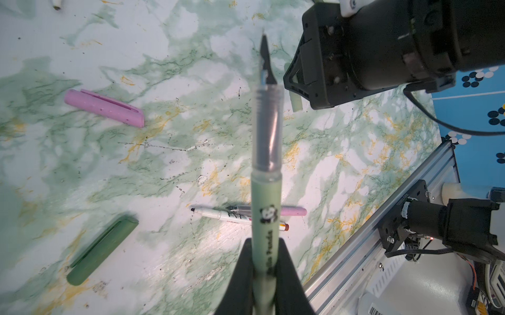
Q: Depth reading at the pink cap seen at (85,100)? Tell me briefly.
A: Somewhere near 15.2 centimetres.
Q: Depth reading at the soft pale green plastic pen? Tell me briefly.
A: Somewhere near 7.2 centimetres.
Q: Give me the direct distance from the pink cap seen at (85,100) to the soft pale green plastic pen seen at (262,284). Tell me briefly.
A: The distance is about 19.5 centimetres.
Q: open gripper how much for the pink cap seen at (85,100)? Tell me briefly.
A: That'd be about 1.8 centimetres.
